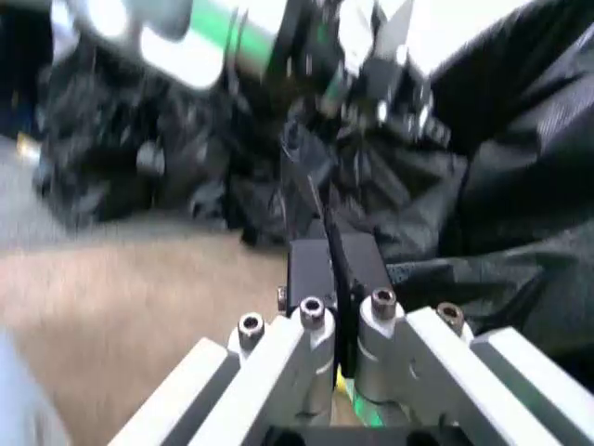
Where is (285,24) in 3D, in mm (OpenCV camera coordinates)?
(-6, -98, 196)

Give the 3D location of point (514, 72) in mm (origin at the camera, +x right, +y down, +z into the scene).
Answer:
(164, -85, 221)

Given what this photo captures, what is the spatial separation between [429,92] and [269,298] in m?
0.454

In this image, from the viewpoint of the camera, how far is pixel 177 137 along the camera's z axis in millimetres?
667

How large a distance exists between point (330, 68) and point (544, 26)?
0.490 ft

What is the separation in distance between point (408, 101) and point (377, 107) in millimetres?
32

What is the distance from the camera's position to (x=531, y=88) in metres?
0.215

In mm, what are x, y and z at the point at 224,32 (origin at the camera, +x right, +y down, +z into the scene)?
(-48, -99, 204)

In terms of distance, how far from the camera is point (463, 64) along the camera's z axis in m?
0.235

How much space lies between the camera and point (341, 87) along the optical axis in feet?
0.711

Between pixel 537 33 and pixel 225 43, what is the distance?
0.218 metres

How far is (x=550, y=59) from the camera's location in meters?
0.207

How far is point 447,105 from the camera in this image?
251 millimetres

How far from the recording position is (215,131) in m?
0.668

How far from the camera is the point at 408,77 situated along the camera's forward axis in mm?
217

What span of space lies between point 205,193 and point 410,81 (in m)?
0.552

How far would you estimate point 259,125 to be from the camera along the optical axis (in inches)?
26.68

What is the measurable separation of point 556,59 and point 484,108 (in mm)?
47
